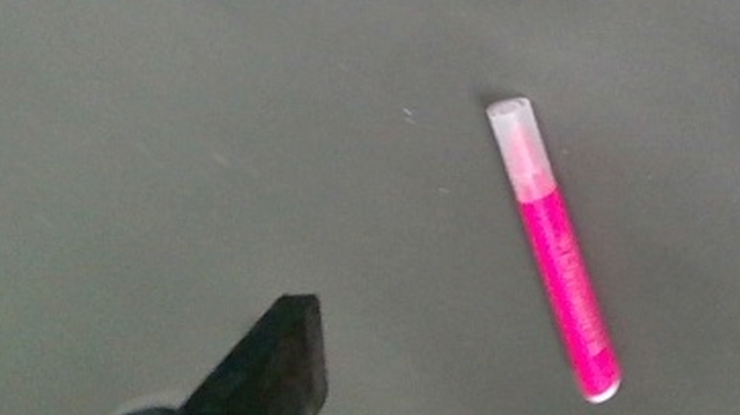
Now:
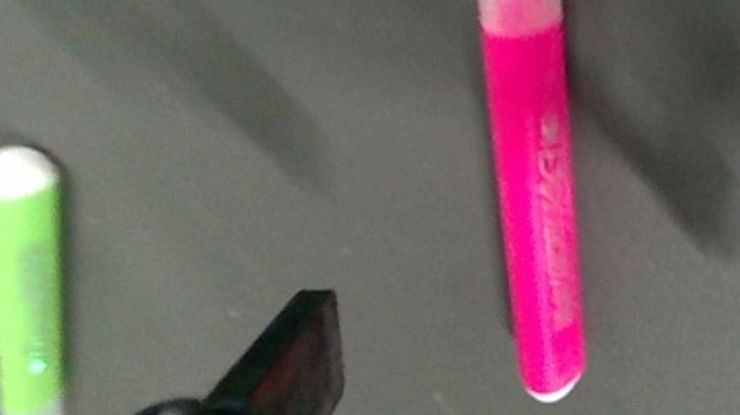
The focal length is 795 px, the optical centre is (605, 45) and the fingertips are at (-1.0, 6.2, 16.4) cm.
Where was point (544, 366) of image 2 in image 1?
[595, 377]
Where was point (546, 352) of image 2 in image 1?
[594, 368]
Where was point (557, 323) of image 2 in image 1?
[593, 350]
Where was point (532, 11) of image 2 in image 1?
[541, 187]
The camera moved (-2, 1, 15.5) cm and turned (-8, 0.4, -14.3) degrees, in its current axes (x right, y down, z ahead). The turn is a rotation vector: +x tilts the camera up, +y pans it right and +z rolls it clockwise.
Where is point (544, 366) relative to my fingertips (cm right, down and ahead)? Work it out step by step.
Same point in image 1: (595, 377)
Lens distortion: small
With the camera's turn undone = (595, 377) rotated by (8, -0.4, 14.3) degrees = (525, 242)
Disparity in y = 242 - 366 = -124 px
Pixels from centre = 242 - 45 = 197 px
Depth = (focal length * move down - pixels from centre * move ahead) / disparity = (795 * 1 - 197 * 15.5) / (-124) = (795 - 3053.5) / (-124) = -2258.5 / (-124) = 18.2 cm
Right of the camera = (x - centre x) * depth / focal length = (544 - 605) * 18.2 / 795 = -1.4 cm
Down from the camera = (y - centre y) * depth / focal length = (366 - 45) * 18.2 / 795 = 7.3 cm
From the fingertips = (right, down, depth) - fingertips = (-1.4, 7.3, 18.2) - (-1.0, 6.2, 16.4) = (-0.4, 1.1, 1.8) cm
Between the fingers? no
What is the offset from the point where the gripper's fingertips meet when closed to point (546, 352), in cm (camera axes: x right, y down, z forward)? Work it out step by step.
Same point in image 1: (594, 368)
Lens distortion: small
With the camera's turn undone = (594, 368) rotated by (8, -0.4, 14.3) degrees = (527, 233)
Disparity in y = 233 - 352 = -119 px
Pixels from centre = 233 - 45 = 188 px
Depth = (focal length * move down - pixels from centre * move ahead) / disparity = (795 * 1 - 188 * 15.5) / (-119) = (795 - 2914) / (-119) = -2119 / (-119) = 17.8 cm
Right of the camera = (x - centre x) * depth / focal length = (546 - 605) * 17.8 / 795 = -1.3 cm
Down from the camera = (y - centre y) * depth / focal length = (352 - 45) * 17.8 / 795 = 6.9 cm
From the fingertips = (right, down, depth) - fingertips = (-1.3, 6.9, 17.8) - (-1.0, 6.2, 16.4) = (-0.3, 0.7, 1.4) cm
Between the fingers? maybe
